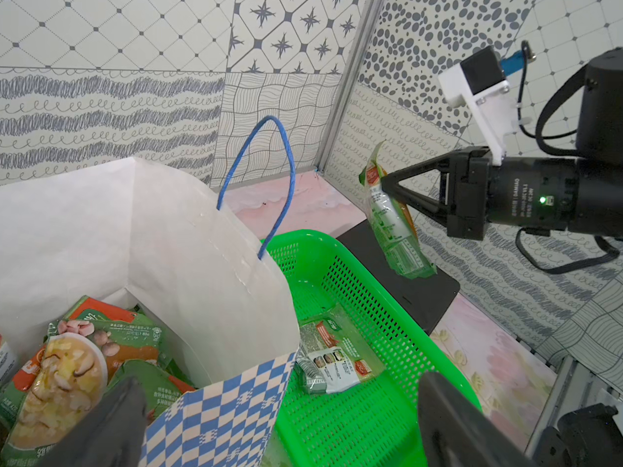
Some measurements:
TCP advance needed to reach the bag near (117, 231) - 273 millimetres
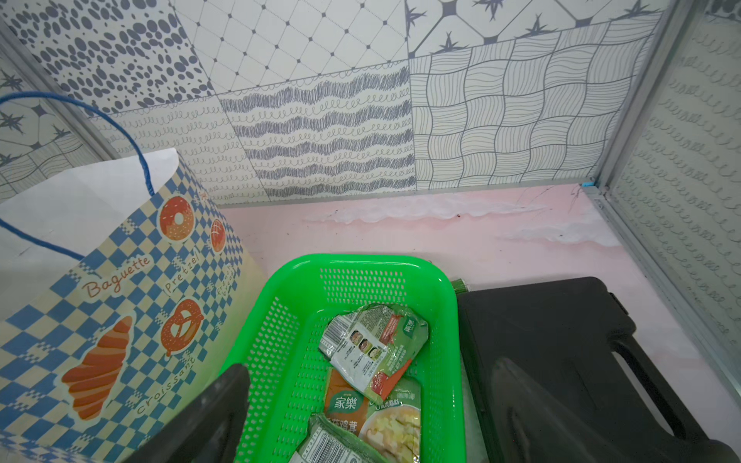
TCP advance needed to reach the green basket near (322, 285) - 270 millimetres
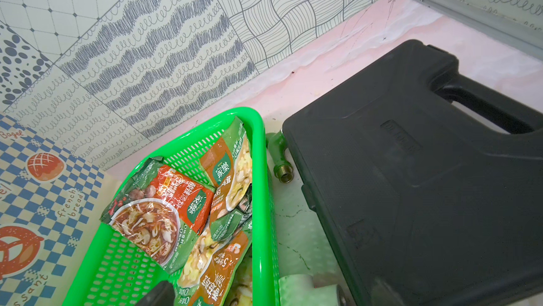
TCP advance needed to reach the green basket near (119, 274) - 129 millimetres
